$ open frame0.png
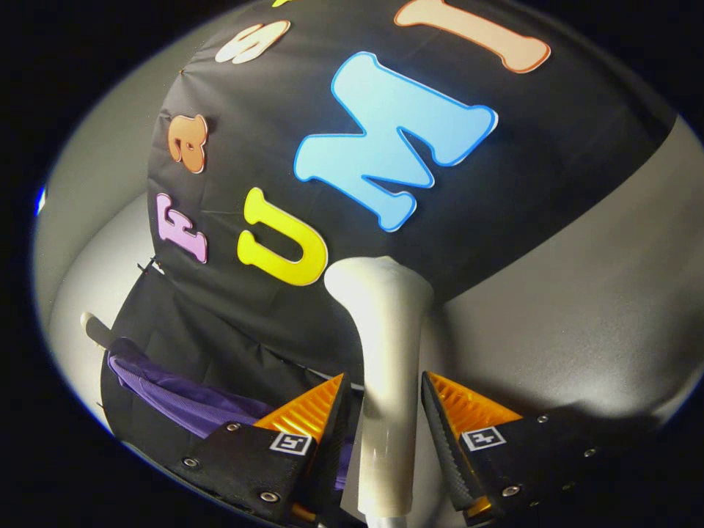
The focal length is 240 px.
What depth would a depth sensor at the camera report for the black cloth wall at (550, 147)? About 268 mm.
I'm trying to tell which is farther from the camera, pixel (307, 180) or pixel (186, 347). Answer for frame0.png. Pixel (186, 347).
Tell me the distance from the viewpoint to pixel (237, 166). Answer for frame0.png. About 550 mm.
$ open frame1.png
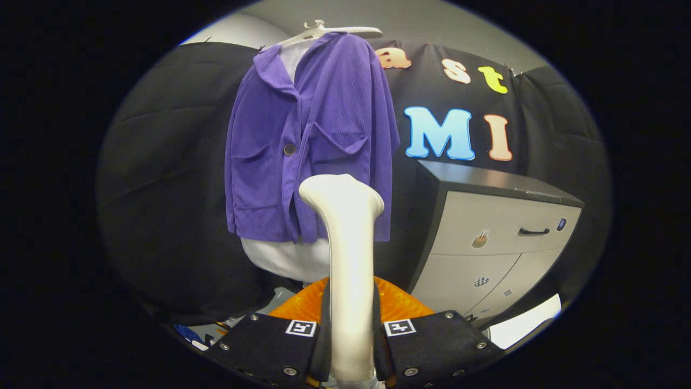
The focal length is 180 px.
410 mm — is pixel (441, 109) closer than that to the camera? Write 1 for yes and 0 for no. 0
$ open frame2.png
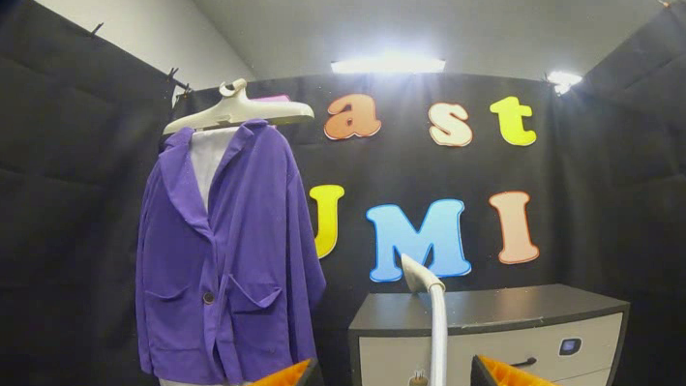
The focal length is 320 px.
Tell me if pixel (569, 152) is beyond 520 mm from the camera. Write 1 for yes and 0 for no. 1
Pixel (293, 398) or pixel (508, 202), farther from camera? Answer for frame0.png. Pixel (293, 398).
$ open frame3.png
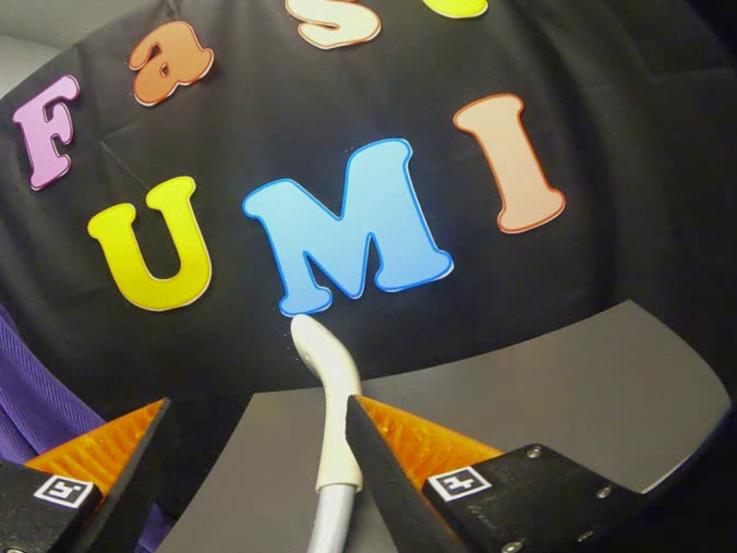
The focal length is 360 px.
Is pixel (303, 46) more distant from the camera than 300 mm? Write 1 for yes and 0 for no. 1
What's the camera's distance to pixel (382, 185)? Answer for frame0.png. About 467 mm.
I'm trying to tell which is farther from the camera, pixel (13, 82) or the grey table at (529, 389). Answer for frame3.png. Pixel (13, 82).
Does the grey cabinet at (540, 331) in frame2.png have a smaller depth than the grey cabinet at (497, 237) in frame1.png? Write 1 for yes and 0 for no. 0
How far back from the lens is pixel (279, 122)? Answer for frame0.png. About 431 mm.
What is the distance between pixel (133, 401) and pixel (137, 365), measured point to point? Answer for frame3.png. About 126 mm.
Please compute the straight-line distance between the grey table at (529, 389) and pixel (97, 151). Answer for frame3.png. About 1002 mm.
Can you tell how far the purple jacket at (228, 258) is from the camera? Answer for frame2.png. About 528 mm.
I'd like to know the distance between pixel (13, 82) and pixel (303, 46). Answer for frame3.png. About 2308 mm.
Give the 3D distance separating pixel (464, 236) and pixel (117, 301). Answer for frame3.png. About 792 mm.
